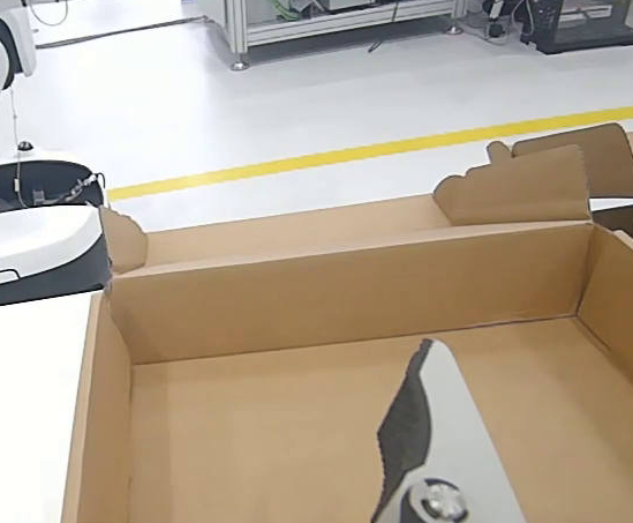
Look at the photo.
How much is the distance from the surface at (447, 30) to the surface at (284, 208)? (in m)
Approximately 1.857 metres.
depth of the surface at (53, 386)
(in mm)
Approximately 354 millimetres.
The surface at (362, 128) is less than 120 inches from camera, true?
Yep.
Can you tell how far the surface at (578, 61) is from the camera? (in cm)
Approximately 289.9 centimetres.
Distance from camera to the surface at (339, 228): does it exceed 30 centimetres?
Yep.
